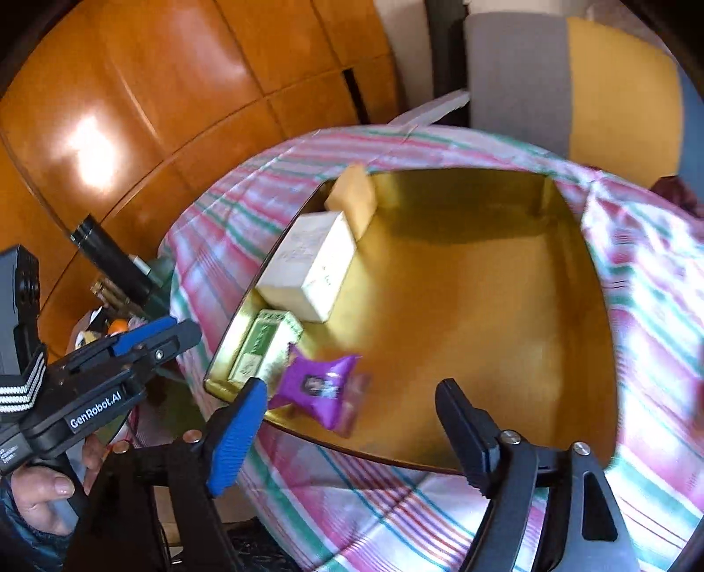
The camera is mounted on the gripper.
- What distance separates pixel column 234, row 118 from the camera?
Options: 42 in | 16 in | 26 in
- 26 in
- depth from camera for pixel column 321, row 432
Options: 7 in | 11 in | 5 in | 3 in
- 7 in
- Can you see whether pixel column 403, row 363 or pixel column 467, row 441 is farther from the camera?
Options: pixel column 467, row 441 | pixel column 403, row 363
- pixel column 403, row 363
- Let me know the depth of pixel column 213, row 351.
Options: 6 in | 11 in
- 11 in
- Which is the more distant of pixel column 327, row 465 and pixel column 502, row 229?
Options: pixel column 327, row 465 | pixel column 502, row 229
- pixel column 502, row 229
